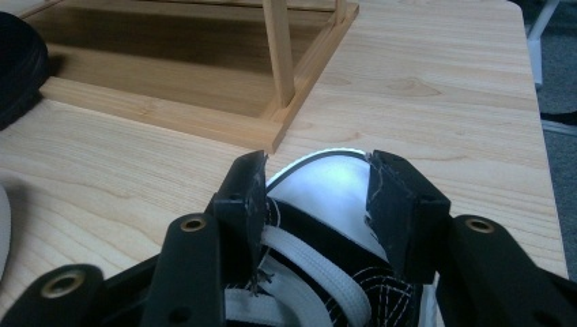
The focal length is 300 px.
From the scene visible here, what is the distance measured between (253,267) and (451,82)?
224mm

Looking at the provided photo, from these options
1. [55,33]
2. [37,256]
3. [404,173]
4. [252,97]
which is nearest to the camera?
[404,173]

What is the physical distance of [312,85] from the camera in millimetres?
240

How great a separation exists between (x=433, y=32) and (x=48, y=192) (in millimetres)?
343

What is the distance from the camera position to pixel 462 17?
0.30m

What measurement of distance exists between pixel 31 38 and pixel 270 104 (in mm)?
239

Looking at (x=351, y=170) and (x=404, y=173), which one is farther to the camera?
(x=351, y=170)

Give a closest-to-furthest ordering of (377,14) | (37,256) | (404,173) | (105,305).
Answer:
1. (105,305)
2. (404,173)
3. (37,256)
4. (377,14)

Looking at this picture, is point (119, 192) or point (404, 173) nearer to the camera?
point (404, 173)

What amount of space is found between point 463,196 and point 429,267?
0.350 ft

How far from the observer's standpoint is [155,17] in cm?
36.5

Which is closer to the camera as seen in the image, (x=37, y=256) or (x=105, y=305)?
(x=105, y=305)

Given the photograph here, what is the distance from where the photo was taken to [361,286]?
91 mm

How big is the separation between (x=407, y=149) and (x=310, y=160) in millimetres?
97

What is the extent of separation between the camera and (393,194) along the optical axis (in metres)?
0.08

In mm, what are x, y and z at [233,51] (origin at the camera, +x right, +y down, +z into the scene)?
(-53, -109, 287)

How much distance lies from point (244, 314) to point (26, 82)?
303 millimetres

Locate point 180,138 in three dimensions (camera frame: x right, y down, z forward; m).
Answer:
(-0.078, -0.018, 0.216)

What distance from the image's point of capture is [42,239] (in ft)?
0.55

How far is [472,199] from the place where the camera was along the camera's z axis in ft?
0.52

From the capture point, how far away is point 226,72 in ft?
0.86

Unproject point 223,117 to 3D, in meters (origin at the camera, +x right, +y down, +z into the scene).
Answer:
(-0.045, -0.032, 0.209)

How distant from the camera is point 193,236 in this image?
0.06m
